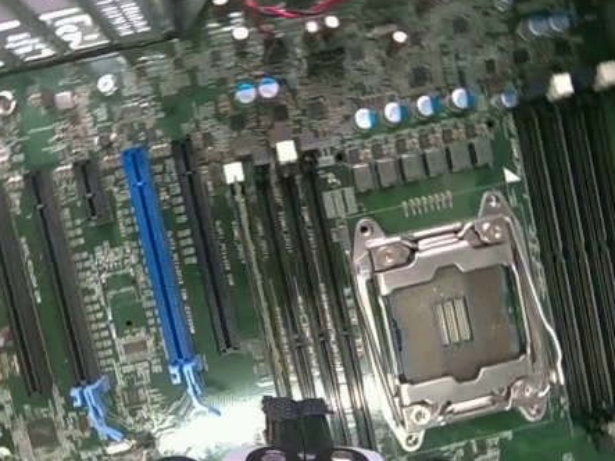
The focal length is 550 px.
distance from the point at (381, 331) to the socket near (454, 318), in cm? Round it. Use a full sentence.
The segment joining the point at (381, 331) and the socket near (454, 318) has a length of 3 centimeters.
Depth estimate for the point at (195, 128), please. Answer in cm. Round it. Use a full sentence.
In this image, the depth of the point at (195, 128) is roughly 23 centimeters.
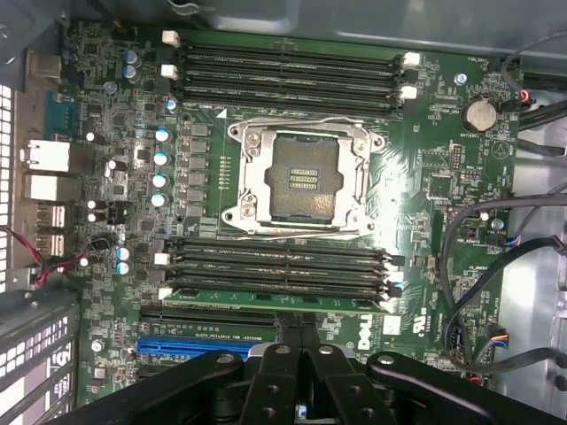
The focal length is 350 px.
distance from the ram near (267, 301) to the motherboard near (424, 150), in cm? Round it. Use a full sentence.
The segment joining the ram near (267, 301) and the motherboard near (424, 150) has a length of 14 centimeters.
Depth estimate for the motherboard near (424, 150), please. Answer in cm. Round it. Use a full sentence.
In this image, the depth of the motherboard near (424, 150) is roughly 23 centimeters.
